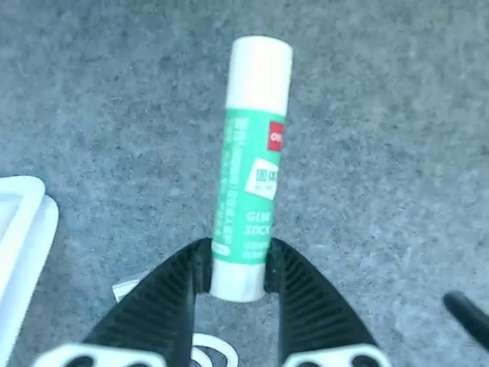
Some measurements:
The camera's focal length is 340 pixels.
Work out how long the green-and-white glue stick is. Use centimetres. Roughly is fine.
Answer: 9 cm.
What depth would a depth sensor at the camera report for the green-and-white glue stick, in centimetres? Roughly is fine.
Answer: 11 cm.
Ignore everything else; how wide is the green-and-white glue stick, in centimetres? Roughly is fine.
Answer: 2 cm.
